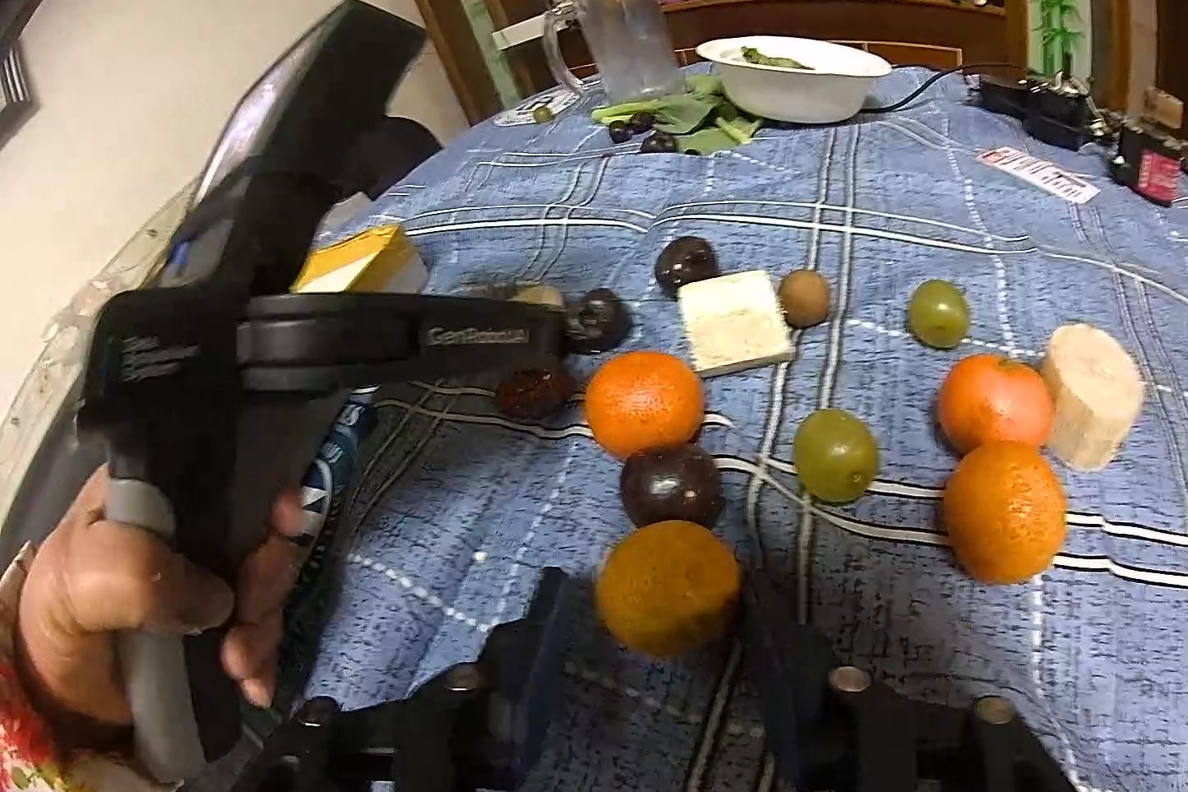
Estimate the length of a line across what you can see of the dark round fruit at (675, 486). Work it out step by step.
Physical size ≈ 2.7 cm
Edges: (620, 486), (720, 486)
Size in the image = 720 - 620 = 100 px
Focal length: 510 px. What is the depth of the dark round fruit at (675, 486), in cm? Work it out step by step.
Distance = focal length * physical size / size in the image = 510 * 2.7 / 100 = 13.8 cm
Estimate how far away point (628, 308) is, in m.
0.194
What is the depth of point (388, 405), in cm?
20.2
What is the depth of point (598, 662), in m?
0.121
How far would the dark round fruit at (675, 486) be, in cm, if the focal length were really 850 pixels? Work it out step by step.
Distance = focal length * physical size / size in the image = 850 * 2.7 / 100 = 22.9 cm
